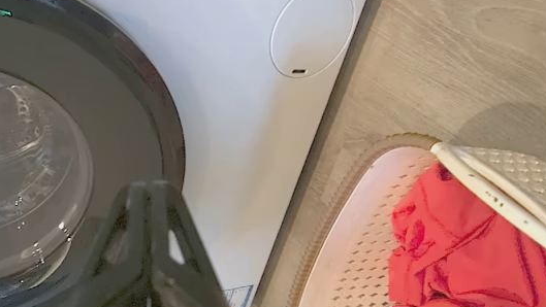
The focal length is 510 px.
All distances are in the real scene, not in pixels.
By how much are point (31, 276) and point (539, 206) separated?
527 mm

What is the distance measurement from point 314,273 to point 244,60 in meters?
0.236

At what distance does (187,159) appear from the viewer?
2.009 feet

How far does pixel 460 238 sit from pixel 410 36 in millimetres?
245

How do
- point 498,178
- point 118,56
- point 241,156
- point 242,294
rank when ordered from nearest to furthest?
point 498,178, point 118,56, point 241,156, point 242,294

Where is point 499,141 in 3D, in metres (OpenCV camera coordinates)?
(0.205, -0.013, 0.539)

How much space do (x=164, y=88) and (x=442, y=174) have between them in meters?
0.258

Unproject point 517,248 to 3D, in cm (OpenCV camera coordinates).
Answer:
(18.4, 7.3, 45.6)

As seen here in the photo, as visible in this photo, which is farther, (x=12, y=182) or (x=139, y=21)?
(x=12, y=182)

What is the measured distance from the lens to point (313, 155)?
747 mm

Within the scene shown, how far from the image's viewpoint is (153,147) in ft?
1.756

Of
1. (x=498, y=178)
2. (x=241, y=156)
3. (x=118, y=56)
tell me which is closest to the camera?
(x=498, y=178)

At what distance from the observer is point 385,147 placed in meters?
0.442

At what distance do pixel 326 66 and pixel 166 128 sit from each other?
22.4 centimetres

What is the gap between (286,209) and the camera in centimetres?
79.9

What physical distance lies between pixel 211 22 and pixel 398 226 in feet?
0.878

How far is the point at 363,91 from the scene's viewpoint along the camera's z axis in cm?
67.1

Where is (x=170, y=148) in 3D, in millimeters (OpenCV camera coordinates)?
(-110, -4, 546)

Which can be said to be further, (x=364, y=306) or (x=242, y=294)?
(x=242, y=294)

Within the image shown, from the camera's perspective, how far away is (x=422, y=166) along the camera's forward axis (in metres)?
0.467

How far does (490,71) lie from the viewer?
540 millimetres

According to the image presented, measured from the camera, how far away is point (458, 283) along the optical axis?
48.8 cm

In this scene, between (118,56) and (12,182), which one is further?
(12,182)
